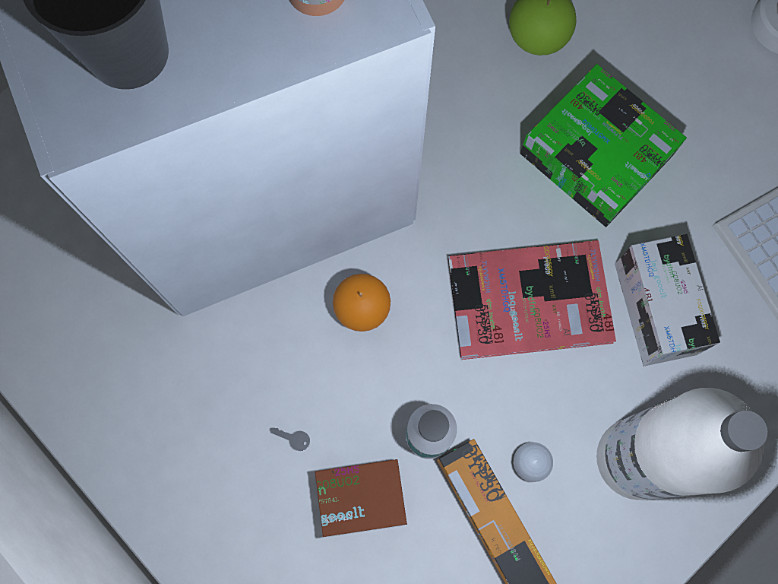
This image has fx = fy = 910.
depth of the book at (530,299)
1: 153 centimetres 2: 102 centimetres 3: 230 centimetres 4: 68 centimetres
2
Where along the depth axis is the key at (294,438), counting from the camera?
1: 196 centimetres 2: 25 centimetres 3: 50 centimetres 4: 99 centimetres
4
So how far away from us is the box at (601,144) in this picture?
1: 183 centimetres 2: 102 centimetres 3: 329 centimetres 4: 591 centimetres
2
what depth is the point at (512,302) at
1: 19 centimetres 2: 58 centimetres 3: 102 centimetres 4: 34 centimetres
3
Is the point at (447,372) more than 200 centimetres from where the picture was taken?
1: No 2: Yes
1
